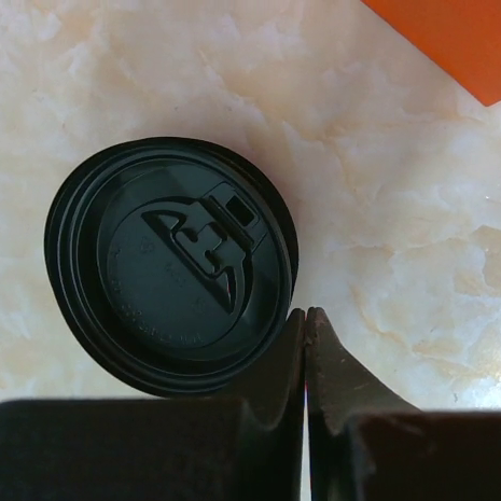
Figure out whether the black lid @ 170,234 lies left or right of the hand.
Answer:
Left
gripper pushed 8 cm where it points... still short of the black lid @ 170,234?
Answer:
No
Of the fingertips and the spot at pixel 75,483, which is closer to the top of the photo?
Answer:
The fingertips
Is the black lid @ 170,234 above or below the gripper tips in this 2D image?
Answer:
Above
